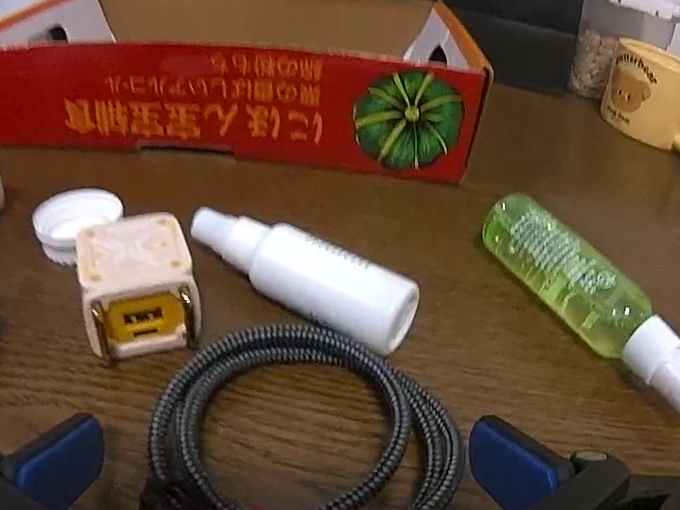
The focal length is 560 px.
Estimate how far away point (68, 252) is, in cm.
23.1
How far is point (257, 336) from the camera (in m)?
0.187
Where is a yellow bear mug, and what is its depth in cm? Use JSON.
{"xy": [659, 100], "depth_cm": 38.9}
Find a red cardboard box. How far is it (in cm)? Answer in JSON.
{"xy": [297, 76], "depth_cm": 28.1}
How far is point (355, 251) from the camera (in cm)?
25.5
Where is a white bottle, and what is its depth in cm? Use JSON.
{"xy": [301, 270], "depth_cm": 20.1}
